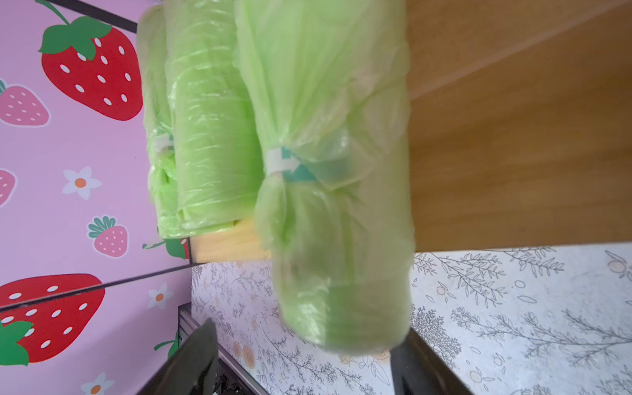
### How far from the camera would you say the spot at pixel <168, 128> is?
14.0 centimeters

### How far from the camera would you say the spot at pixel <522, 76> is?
7.8 centimeters

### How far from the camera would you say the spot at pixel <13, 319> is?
46.0 centimeters

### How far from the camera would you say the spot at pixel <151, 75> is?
15.3 centimeters

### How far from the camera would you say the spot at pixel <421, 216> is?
9.6 centimeters

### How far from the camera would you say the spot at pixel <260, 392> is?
46.0 centimeters

